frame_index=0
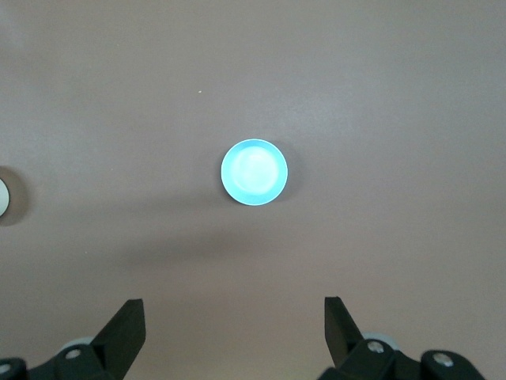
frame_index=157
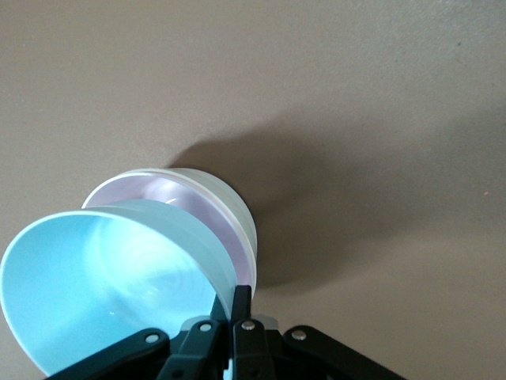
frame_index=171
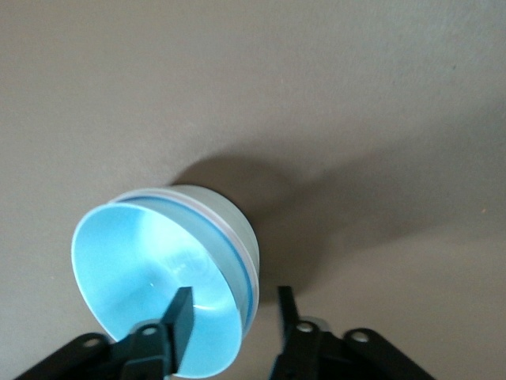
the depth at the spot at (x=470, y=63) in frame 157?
0.151 meters
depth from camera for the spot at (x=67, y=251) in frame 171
0.261 meters
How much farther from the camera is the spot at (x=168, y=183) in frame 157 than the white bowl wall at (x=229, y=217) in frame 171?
0.029 meters
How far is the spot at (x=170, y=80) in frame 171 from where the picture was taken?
0.195 meters
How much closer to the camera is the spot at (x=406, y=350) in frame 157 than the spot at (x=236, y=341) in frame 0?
0.438 meters
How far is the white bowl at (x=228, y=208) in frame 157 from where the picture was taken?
0.188 meters
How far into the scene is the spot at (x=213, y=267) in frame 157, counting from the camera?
0.140 meters
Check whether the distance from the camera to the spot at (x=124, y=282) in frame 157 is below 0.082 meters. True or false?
False
